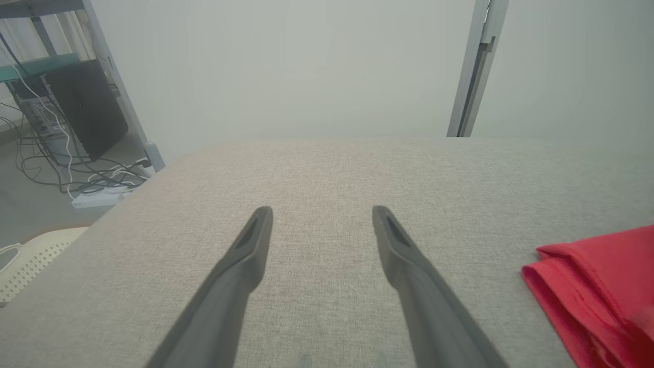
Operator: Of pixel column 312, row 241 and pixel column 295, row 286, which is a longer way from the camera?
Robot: Pixel column 312, row 241.
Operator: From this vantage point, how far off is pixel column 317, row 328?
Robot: 17.3 cm.
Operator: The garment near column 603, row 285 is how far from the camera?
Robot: 15.9 cm.
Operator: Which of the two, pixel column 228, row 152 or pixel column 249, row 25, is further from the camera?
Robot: Pixel column 249, row 25.
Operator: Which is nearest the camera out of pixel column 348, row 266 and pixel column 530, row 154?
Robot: Pixel column 348, row 266.
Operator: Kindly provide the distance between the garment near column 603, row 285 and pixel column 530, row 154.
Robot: 24.4 cm.
